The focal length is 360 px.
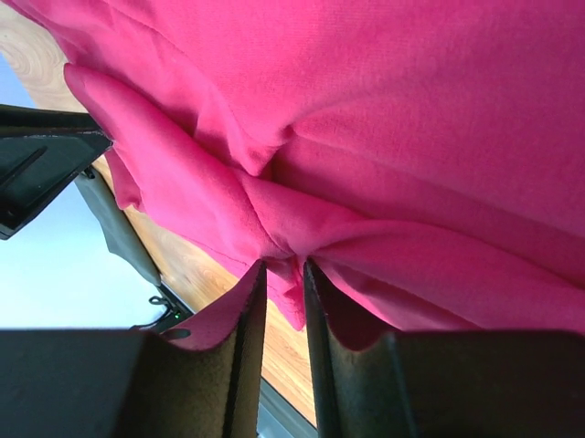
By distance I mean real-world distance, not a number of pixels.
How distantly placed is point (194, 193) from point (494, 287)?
128 millimetres

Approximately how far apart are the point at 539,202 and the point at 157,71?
0.492 ft

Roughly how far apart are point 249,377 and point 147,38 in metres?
0.135

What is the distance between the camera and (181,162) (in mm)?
156

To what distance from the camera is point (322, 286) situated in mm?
110

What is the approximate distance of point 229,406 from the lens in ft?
0.202

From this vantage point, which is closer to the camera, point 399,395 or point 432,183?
point 399,395

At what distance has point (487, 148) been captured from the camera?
0.073 metres

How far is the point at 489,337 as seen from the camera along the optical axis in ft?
0.111

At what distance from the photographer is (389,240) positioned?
0.105m

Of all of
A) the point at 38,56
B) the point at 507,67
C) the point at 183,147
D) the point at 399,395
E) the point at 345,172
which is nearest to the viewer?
the point at 399,395

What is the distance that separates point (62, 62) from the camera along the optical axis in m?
0.293

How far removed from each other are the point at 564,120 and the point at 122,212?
20.35 inches

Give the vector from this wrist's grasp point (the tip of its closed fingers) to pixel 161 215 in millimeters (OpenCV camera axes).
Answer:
(-85, -21, 90)

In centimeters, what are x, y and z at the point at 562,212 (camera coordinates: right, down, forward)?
(5.5, -0.1, 7.0)

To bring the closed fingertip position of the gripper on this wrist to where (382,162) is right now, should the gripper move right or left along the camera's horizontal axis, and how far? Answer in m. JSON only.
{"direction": "right", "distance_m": 0.026}

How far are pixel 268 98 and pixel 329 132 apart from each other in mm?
22

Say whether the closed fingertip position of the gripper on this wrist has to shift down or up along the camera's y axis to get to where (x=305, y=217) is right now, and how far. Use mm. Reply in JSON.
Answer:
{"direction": "up", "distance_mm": 20}

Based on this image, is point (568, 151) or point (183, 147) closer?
point (568, 151)

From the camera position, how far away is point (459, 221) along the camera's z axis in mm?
90

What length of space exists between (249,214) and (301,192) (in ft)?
0.077

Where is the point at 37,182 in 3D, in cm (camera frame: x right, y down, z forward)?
(-15.8, -2.2, 22.0)

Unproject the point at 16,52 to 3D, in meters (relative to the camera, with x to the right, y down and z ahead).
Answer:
(-0.319, -0.194, 0.411)

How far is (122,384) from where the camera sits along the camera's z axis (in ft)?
0.102

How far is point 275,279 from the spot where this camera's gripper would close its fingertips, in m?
0.012

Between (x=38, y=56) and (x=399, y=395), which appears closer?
(x=399, y=395)

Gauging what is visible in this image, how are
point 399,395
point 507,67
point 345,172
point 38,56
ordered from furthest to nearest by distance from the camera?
point 38,56, point 345,172, point 507,67, point 399,395
